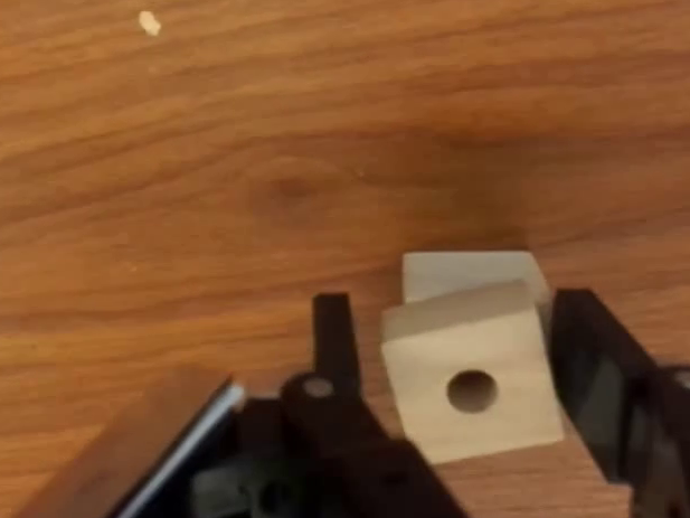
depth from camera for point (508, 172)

Around 18.4 cm

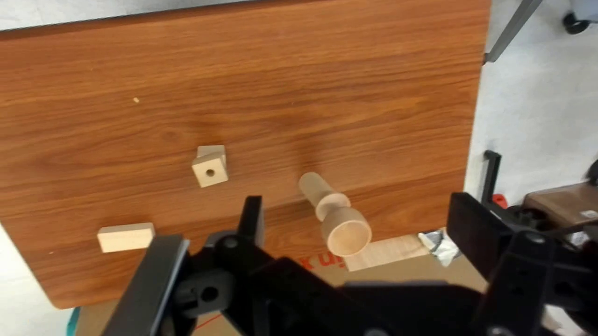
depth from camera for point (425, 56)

Around 38.8 cm

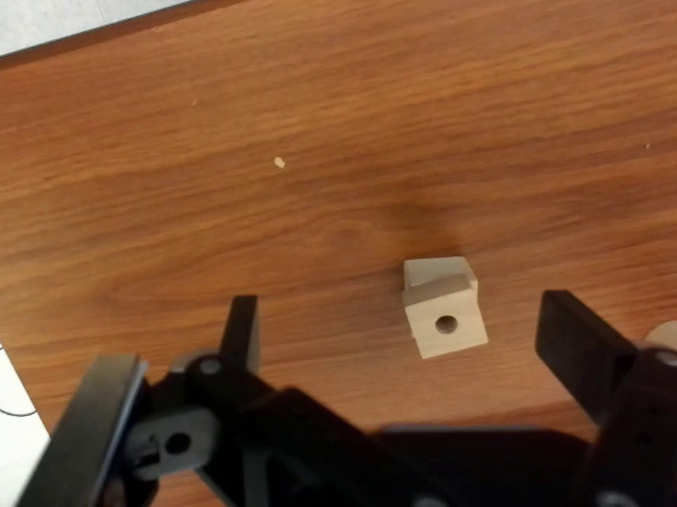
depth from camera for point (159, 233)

Around 26.2 cm

